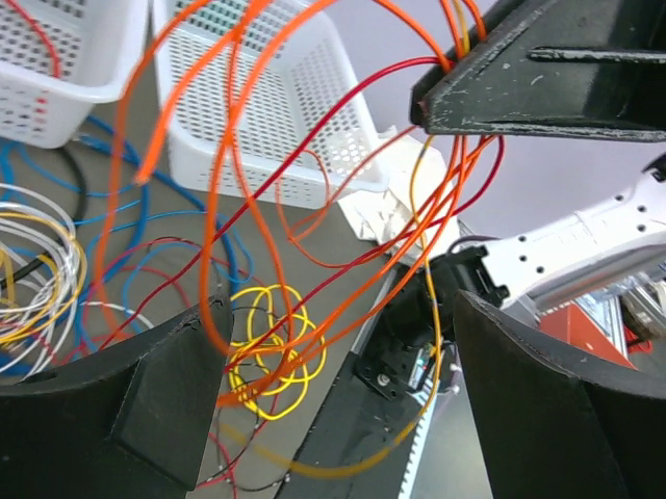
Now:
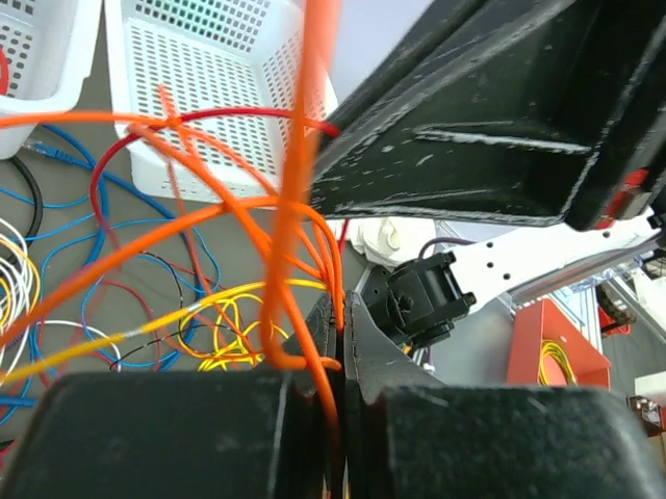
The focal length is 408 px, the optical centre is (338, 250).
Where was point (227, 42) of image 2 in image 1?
[258, 48]
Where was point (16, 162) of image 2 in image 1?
[64, 152]
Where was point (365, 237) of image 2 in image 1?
[392, 237]
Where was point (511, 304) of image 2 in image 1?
[535, 310]
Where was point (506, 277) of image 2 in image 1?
[539, 270]
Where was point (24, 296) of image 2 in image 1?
[70, 277]
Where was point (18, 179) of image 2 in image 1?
[65, 168]
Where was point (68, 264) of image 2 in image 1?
[110, 250]
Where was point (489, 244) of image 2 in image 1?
[521, 238]
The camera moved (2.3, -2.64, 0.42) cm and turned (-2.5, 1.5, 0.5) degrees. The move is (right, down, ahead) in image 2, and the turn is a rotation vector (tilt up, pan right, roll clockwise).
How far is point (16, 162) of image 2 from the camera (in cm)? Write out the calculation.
Same point in image 1: (64, 152)
Lens distortion: small
Corrected for the turn = (64, 152) rotated by (2.5, -1.5, -0.5) degrees = (44, 133)
Shift in y = 133 - 162 = -29 px
Pixels from centre = 133 - 250 = -117 px
Depth = (focal length * move down - pixels from centre * move ahead) / shift = (408 * (-2.64) - (-117) * 0.42) / (-29) = (-1077.12 - (-49.14)) / (-29) = -1027.98 / (-29) = 35.4 cm
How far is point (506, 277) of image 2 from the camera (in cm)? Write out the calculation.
Same point in image 1: (539, 270)
Lens distortion: small
Corrected for the turn = (539, 270) rotated by (2.5, -1.5, -0.5) degrees = (526, 250)
Shift in y = 250 - 277 = -27 px
Pixels from centre = 250 - 250 = 0 px
Depth = (focal length * move down - pixels from centre * move ahead) / shift = (408 * (-2.64) - 0 * 0.42) / (-27) = (-1077.12 - 0) / (-27) = -1077.12 / (-27) = 39.9 cm
